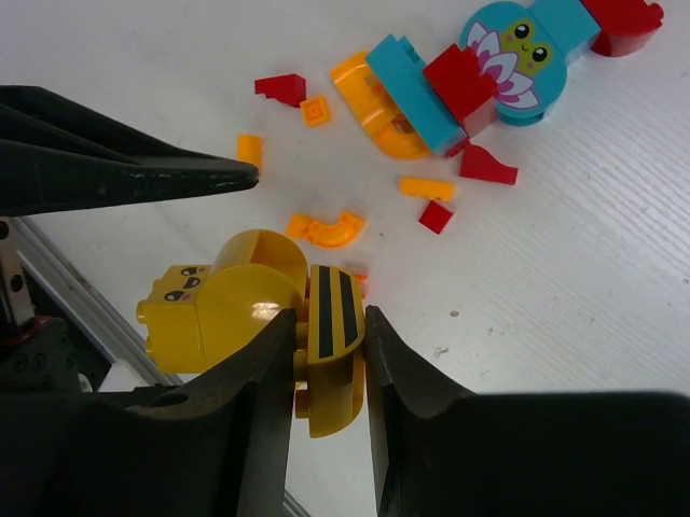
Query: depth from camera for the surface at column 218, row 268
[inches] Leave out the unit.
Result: 6.0
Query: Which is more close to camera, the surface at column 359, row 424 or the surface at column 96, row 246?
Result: surface at column 359, row 424
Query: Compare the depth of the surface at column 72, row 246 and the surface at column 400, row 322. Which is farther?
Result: surface at column 72, row 246
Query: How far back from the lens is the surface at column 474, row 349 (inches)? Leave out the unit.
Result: 10.8
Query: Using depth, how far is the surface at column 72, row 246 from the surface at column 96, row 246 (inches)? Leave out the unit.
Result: 1.3
